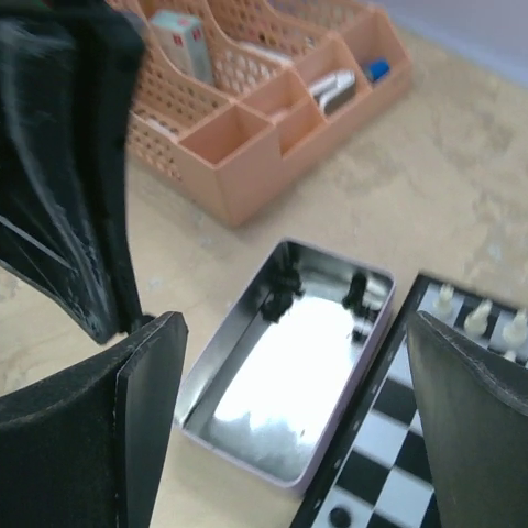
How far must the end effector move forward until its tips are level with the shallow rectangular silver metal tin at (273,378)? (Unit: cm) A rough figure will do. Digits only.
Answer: 10
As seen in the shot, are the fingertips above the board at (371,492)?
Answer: yes
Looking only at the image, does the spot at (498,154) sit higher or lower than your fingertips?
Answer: higher
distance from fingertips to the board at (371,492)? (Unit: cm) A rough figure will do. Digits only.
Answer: 24
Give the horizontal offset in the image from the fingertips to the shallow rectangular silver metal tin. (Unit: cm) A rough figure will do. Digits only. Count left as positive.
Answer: 2
